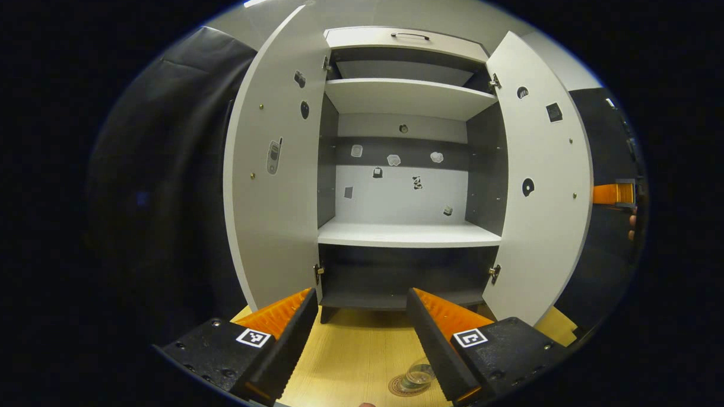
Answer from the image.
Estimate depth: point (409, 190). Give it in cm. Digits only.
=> 64.5
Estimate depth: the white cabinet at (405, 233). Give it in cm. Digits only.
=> 47.5
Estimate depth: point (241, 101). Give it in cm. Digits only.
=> 14.1
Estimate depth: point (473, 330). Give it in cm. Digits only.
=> 6.0
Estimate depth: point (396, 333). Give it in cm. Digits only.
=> 40.3
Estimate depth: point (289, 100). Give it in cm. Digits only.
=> 23.4
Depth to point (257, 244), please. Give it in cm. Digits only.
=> 18.5
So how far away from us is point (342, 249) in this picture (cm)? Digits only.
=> 65.6
